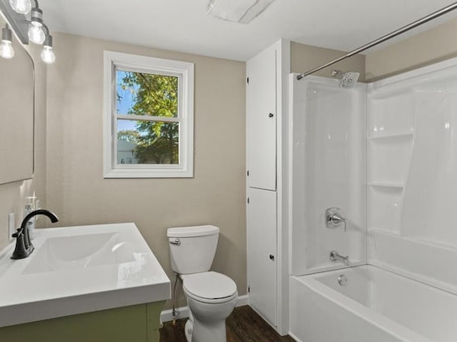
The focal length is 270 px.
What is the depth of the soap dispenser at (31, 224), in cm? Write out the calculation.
Edges: (36, 196), (30, 239)
Real span ~ 24.0 cm
Span in the image = sqrt((36 - 30)**2 + (239 - 196)**2) = 43 px
Depth = focal length * real span / span in the image = 270 * 24.0 / 43 = 150.7 cm
